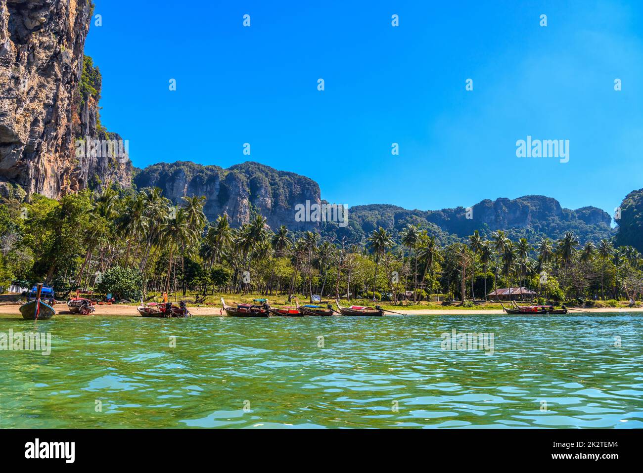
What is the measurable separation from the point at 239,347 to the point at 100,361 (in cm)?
824

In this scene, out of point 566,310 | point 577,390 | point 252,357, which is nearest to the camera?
point 577,390

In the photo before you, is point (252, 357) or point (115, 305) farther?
point (115, 305)

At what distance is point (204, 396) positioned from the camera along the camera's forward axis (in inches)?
479

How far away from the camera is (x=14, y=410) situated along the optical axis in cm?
1022

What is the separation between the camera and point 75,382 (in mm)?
13547

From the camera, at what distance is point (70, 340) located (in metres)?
24.8

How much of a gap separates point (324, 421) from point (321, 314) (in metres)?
53.0

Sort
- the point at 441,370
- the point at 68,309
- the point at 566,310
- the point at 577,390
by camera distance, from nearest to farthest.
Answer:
the point at 577,390 → the point at 441,370 → the point at 68,309 → the point at 566,310

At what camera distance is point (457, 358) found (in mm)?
20812

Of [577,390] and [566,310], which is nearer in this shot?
[577,390]

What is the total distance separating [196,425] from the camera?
30.4 feet

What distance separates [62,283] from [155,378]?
191 feet

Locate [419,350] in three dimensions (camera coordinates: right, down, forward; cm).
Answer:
(592, 692, 2403)

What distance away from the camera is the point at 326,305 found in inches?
2960

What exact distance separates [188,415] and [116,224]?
75567 millimetres

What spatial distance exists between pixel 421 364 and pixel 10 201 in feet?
298

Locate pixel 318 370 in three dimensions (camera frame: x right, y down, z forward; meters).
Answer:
(-0.12, 5.75, 17.02)

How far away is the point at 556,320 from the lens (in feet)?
192

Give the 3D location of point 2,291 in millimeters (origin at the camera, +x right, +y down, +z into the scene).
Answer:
(-48199, 8363, 59875)

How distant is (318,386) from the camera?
13.9m

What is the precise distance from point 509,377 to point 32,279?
216 ft

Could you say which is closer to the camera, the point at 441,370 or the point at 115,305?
the point at 441,370
